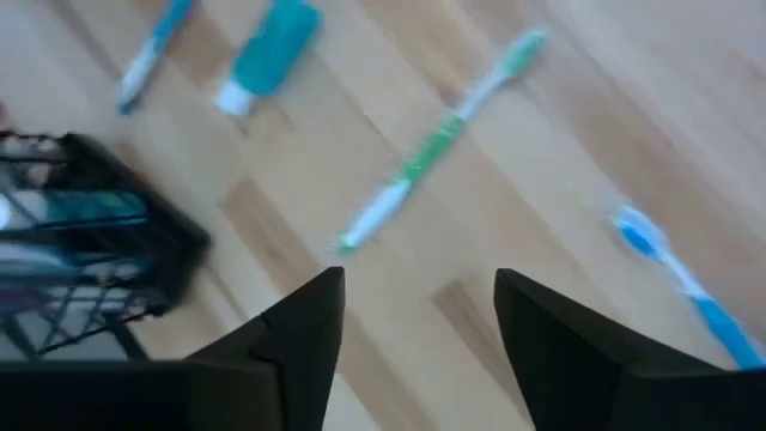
Relative to the green toothbrush at (522,53), the blue-and-white toothbrush at (644,237) is on the right in the image.
Gripper direction (vertical, image) to get closer to the green toothbrush at (522,53): up.
In image terms, the vertical direction the blue-and-white toothbrush at (644,237) must move to reach the green toothbrush at (522,53) is up.
